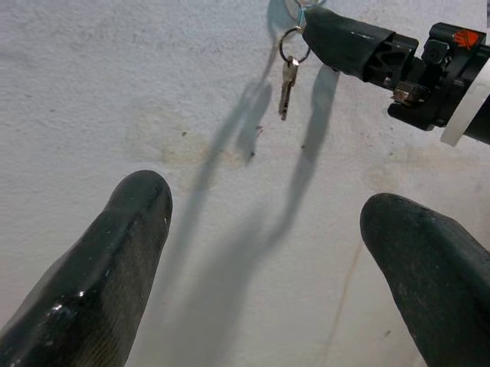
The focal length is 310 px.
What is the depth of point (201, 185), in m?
0.29
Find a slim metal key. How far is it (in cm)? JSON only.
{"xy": [289, 70], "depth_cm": 26.1}
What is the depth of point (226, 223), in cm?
31.5
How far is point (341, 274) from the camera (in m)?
0.41
